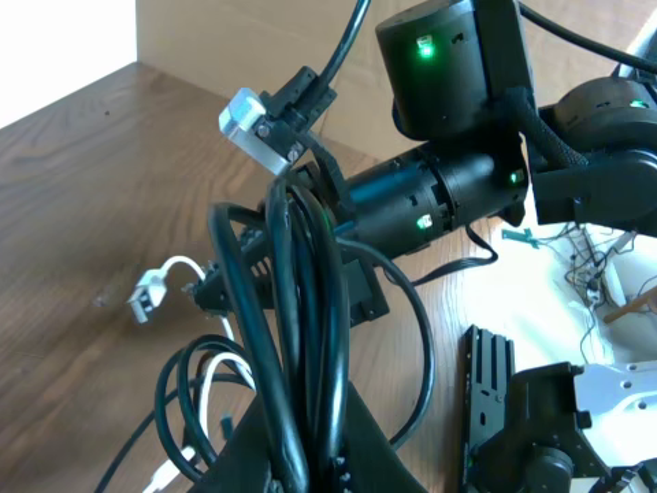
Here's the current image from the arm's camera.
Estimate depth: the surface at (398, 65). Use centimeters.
22.9 cm

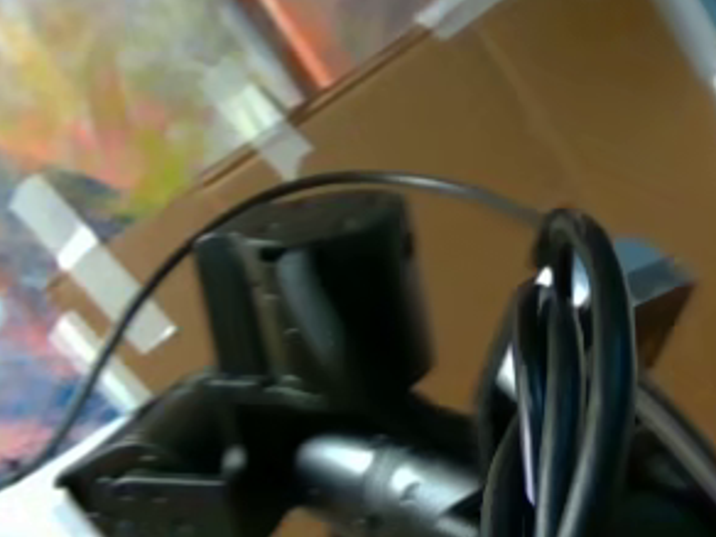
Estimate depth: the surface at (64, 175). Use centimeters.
99.0 cm

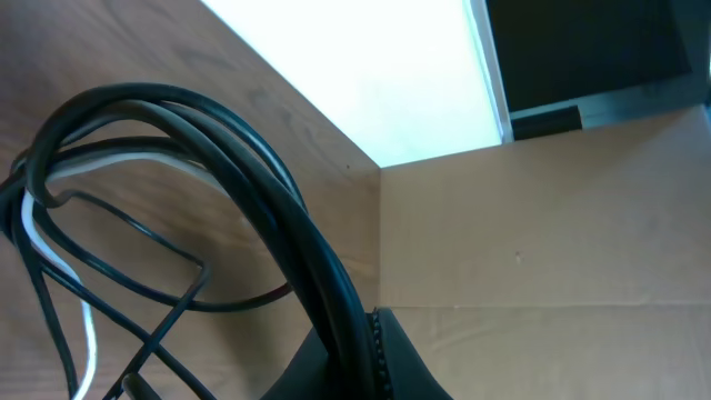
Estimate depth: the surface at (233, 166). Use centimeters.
8.5 cm

